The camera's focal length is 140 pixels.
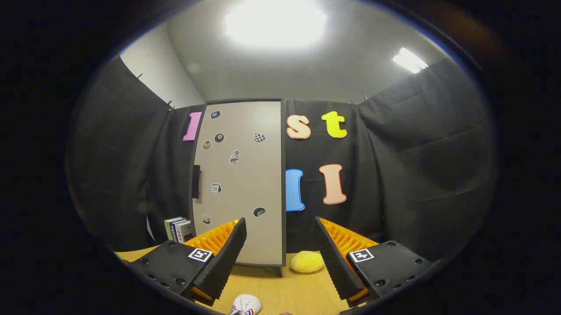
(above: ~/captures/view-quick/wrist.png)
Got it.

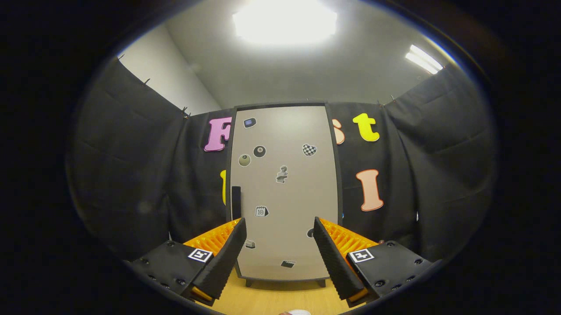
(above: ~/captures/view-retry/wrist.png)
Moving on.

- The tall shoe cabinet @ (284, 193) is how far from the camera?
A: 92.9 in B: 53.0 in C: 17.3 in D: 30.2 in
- C
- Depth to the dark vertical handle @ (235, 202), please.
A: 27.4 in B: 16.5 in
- B
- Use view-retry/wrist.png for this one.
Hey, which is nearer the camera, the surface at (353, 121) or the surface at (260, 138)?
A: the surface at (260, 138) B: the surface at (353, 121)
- A
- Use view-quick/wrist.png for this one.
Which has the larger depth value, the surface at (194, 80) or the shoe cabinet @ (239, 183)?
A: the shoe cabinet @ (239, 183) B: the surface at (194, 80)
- B
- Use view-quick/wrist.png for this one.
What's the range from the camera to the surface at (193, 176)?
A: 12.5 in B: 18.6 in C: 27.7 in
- B
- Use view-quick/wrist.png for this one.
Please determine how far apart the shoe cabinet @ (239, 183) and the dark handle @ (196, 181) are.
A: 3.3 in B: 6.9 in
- B
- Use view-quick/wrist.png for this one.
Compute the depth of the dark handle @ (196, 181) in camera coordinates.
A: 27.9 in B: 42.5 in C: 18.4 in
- C
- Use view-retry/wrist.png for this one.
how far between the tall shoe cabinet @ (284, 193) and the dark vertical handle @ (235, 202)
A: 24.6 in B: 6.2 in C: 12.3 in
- B
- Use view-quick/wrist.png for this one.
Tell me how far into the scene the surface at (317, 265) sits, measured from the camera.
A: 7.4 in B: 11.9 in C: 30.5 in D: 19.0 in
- D
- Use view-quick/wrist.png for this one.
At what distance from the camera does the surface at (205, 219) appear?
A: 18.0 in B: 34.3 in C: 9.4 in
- A
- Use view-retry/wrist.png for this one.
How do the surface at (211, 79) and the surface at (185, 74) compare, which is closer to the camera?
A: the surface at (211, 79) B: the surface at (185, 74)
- B
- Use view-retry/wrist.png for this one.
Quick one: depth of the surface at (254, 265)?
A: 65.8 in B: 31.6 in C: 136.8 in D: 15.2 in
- D
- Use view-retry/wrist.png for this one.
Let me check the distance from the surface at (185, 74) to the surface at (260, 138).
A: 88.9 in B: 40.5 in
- A
